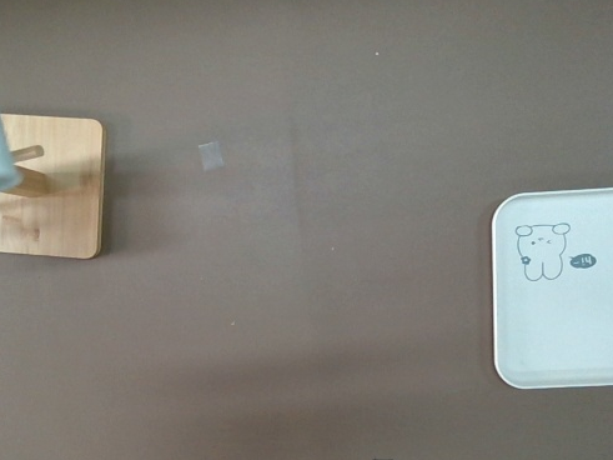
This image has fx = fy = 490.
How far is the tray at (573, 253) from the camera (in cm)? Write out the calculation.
Real size ≈ 22.0 cm
Edge pixels: (574, 190), (578, 385)
Size in pixels = √((578 − 574)² + (385 − 190)²) = 195 px
Depth = focal length × real size ÷ size in pixels = 490 × 22.0 ÷ 195 = 55.3 cm
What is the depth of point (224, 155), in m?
0.554
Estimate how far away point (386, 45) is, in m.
0.533
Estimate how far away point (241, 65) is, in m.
0.544
